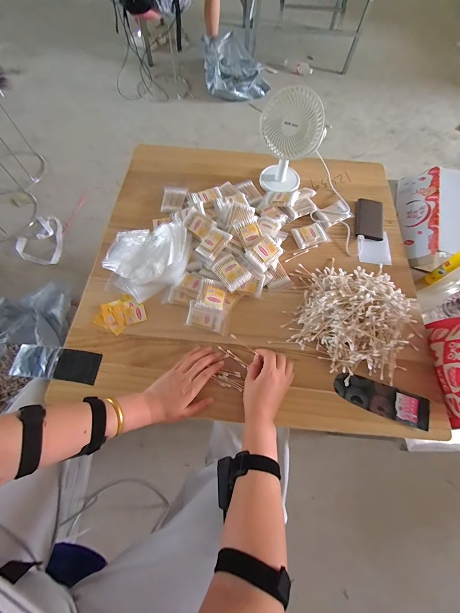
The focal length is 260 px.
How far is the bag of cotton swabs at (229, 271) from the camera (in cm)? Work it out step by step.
Endpoints: (219, 258), (242, 285)
True span ≈ 7.7 cm
Apparent span = sqrt((242 - 219)^2 + (285 - 258)^2) = 35 px
Distance = focal length * true span / apparent span = 260 * 7.7 / 35 = 57.2 cm
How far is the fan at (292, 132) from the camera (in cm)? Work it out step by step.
Endpoints: (293, 85), (292, 191)
True span ≈ 27.2 cm
Apparent span = sqrt((293 - 292)^2 + (191 - 85)^2) = 106 px
Distance = focal length * true span / apparent span = 260 * 27.2 / 106 = 66.7 cm
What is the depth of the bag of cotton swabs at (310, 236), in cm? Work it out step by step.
Endpoints: (294, 240), (325, 231)
True span ≈ 8.2 cm
Apparent span = sqrt((325 - 294)^2 + (240 - 231)^2) = 32 px
Distance = focal length * true span / apparent span = 260 * 8.2 / 32 = 66.6 cm
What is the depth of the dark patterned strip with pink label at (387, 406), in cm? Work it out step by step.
Endpoints: (333, 382), (429, 417)
True span ≈ 20.0 cm
Apparent span = sqrt((429 - 333)^2 + (417 - 382)^2) = 102 px
Distance = focal length * true span / apparent span = 260 * 20.0 / 102 = 51.0 cm
